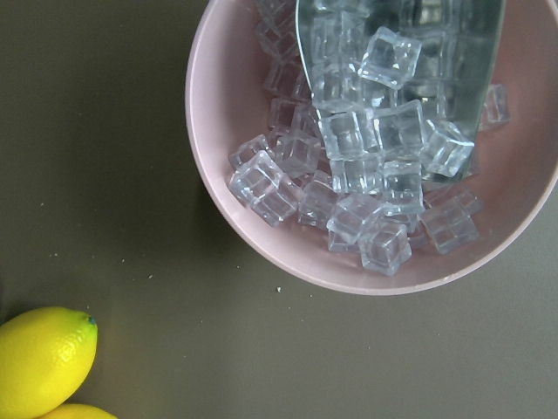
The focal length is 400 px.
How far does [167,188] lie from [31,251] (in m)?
0.116

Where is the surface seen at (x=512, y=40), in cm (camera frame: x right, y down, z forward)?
(13.5, -9.7, 23.3)

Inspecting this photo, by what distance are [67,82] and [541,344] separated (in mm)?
419

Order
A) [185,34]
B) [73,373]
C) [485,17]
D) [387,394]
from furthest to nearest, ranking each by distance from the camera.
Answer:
1. [387,394]
2. [185,34]
3. [73,373]
4. [485,17]

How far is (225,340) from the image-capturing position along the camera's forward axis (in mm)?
315

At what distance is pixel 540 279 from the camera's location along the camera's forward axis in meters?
0.315

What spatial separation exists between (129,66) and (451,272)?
0.858 ft

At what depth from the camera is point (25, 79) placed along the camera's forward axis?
0.301 meters

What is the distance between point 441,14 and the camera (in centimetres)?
21.0

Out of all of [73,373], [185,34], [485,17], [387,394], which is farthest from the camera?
[387,394]

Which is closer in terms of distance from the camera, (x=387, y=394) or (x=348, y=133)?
(x=348, y=133)

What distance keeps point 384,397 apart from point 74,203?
0.284 m

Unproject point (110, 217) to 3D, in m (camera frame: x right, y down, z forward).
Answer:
(-0.130, 0.007, 0.308)

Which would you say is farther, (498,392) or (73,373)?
(498,392)

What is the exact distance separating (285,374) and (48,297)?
0.194 metres

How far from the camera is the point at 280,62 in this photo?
26.3cm

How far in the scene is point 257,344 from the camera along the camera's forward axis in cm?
31.6

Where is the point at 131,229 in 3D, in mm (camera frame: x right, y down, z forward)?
(-114, 16, 309)

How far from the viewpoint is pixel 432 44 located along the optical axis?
0.696ft

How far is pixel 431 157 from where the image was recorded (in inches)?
8.48

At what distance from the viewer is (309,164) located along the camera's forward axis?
0.822ft

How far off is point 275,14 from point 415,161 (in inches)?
4.62

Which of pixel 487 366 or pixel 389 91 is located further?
pixel 487 366
